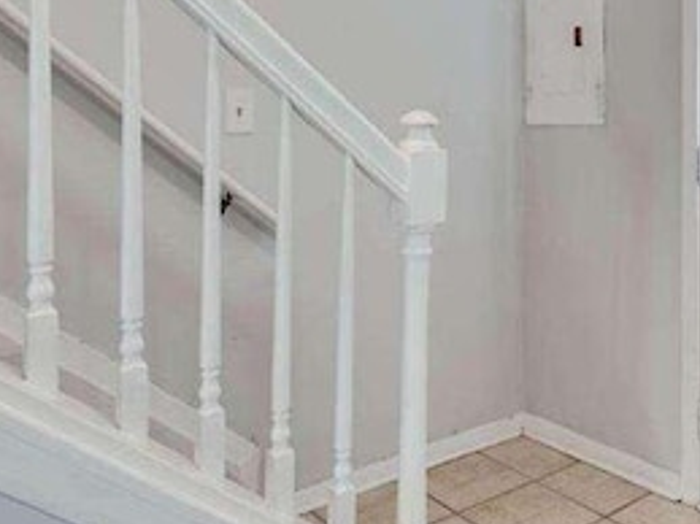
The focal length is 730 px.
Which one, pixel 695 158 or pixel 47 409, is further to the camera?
pixel 695 158

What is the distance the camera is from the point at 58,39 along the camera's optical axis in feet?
6.39

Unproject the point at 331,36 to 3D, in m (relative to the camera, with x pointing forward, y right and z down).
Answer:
(2.27, -0.05, -0.70)

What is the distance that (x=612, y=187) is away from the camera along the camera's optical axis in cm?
231

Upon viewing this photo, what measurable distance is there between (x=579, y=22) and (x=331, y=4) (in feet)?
2.75

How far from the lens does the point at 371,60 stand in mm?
2341

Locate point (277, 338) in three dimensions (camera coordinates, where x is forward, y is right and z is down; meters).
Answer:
(1.30, -0.10, 0.12)

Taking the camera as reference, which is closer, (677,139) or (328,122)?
(328,122)

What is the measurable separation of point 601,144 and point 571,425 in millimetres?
1012

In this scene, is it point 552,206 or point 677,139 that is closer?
point 677,139

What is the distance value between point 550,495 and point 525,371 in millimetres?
542

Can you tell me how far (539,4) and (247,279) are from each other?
1372 millimetres

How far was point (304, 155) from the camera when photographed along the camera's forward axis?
2.29 meters

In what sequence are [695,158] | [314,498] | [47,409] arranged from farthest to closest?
[314,498] > [695,158] > [47,409]

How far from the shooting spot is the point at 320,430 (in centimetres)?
245

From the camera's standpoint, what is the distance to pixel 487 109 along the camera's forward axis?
2.58m

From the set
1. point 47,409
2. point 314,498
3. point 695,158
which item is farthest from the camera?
point 314,498

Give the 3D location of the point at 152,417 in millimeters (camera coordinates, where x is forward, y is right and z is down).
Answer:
(2014, -433, 349)

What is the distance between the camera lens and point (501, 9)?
8.35 ft

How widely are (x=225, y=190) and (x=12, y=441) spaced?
109cm

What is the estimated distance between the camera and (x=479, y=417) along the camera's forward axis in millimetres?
2758

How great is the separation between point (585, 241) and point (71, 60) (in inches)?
63.3

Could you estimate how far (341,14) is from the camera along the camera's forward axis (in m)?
2.27
